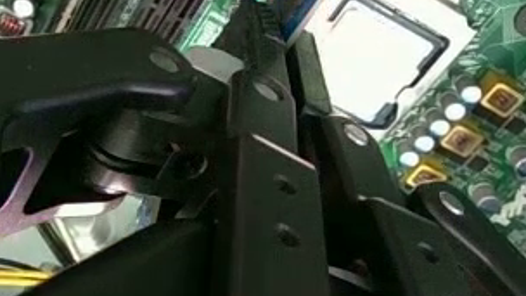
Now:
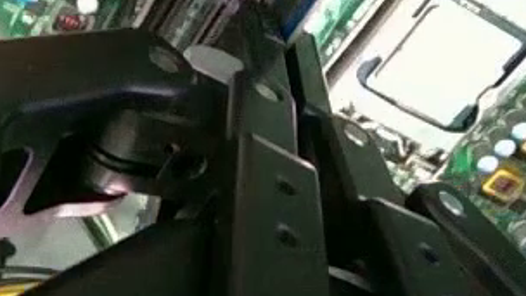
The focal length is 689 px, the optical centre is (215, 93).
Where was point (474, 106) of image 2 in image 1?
[394, 104]
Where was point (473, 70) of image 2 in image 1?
[389, 70]
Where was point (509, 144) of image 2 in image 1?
[428, 140]
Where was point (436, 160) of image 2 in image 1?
hidden
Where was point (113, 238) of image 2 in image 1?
[61, 229]
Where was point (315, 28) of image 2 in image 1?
hidden
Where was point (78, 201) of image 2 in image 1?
on the gripper
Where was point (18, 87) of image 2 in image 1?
on the gripper
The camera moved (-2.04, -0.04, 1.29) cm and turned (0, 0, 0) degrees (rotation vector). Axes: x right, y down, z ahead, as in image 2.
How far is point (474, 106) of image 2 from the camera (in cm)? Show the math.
In image 1: (394, 104)
Lens distortion: small
Without the rotation = (394, 104) rotated by (0, 0, 0) degrees = (394, 104)
Parallax in x = 394 − 474 = -80 px
Pixels from centre = 394 − 215 = 179 px
Depth = (focal length × move right − pixels from centre × move ahead) ÷ parallax = (689 × (-2.04) − 179 × 1.29) ÷ (-80) = (-1405.56 − 230.91) ÷ (-80) = -1636.47 ÷ (-80) = 20.5 cm
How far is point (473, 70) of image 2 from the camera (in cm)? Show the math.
In image 1: (389, 70)
Lens distortion: small
Without the rotation = (389, 70) rotated by (0, 0, 0) degrees = (389, 70)
Parallax in x = 389 − 473 = -84 px
Pixels from centre = 389 − 215 = 174 px
Depth = (focal length × move right − pixels from centre × move ahead) ÷ parallax = (689 × (-2.04) − 174 × 1.29) ÷ (-84) = (-1405.56 − 224.46) ÷ (-84) = -1630.02 ÷ (-84) = 19.4 cm
